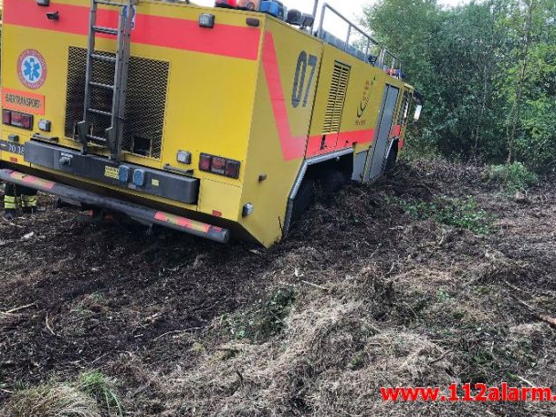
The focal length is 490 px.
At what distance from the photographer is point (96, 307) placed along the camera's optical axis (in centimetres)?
398

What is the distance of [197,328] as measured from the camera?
3837mm

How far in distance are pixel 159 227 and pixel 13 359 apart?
89.4 inches

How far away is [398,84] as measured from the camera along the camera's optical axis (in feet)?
31.3

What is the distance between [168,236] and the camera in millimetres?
5263

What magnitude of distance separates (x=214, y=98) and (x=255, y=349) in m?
2.11

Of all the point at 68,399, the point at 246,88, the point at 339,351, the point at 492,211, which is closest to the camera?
the point at 68,399

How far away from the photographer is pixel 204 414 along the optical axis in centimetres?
275

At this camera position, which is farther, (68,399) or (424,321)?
(424,321)

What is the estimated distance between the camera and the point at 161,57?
428 centimetres

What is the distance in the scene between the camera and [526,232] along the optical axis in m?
7.06

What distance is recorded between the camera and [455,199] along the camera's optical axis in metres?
9.24

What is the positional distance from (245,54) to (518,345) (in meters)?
3.01

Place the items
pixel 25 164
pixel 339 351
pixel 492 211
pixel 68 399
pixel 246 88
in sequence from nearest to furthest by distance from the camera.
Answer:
pixel 68 399 < pixel 339 351 < pixel 246 88 < pixel 25 164 < pixel 492 211

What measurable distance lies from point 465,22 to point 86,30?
15109 mm

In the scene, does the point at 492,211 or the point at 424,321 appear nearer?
the point at 424,321

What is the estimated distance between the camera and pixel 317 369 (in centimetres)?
304

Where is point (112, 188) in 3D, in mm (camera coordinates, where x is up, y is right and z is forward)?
(189, -1547, 4645)

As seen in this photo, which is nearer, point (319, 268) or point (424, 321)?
point (424, 321)

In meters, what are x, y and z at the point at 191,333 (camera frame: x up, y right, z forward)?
(-0.95, -0.66, 3.75)

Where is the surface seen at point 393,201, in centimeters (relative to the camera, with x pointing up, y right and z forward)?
(12, 185, 792)

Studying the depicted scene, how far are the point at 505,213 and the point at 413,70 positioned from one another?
9.88 m

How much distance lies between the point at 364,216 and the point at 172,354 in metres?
3.84
